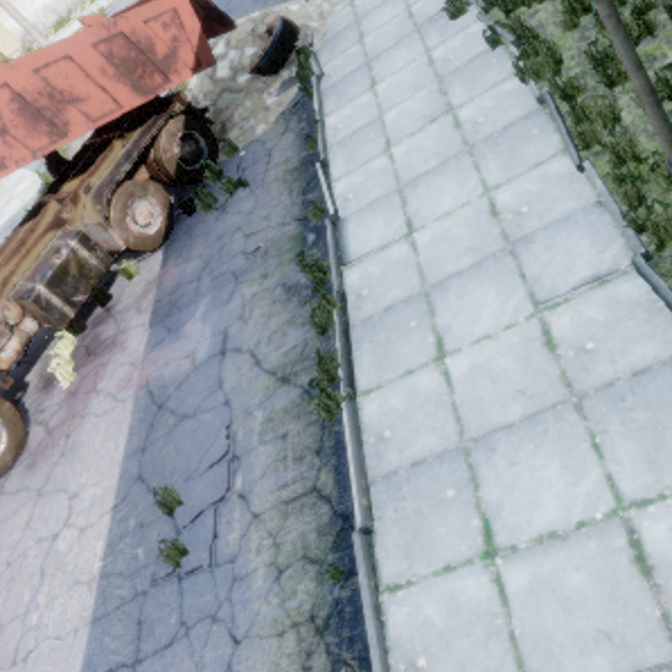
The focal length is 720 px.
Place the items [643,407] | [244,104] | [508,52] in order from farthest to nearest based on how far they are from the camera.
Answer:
[244,104] → [508,52] → [643,407]

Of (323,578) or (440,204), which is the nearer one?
(323,578)

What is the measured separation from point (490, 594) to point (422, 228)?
4.25 metres

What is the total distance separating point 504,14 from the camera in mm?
10464

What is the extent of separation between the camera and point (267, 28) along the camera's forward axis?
46.6 feet

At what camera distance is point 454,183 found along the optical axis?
346 inches

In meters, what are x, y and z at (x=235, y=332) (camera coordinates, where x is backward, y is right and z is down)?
(-9.58, -1.36, -0.09)

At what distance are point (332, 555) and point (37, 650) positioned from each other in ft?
12.6

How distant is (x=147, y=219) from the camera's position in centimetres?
1208

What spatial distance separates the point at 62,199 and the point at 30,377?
3.14 metres

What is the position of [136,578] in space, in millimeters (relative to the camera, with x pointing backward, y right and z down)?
(-7953, -2146, 2498)

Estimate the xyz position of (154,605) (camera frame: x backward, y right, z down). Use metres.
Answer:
(-7.59, -1.85, 2.63)

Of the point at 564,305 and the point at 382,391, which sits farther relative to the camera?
the point at 382,391

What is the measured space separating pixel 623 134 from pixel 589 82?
1.17 meters

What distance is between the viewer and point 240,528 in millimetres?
7520

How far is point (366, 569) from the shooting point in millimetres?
6303

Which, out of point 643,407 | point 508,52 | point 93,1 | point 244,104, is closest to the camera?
point 643,407

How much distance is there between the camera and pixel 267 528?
7.32 meters

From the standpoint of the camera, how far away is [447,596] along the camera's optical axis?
5.93 meters

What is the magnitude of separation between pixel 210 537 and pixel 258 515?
58cm

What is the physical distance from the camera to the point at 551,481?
19.6 feet

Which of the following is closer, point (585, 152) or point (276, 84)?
point (585, 152)

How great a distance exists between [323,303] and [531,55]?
14.3ft
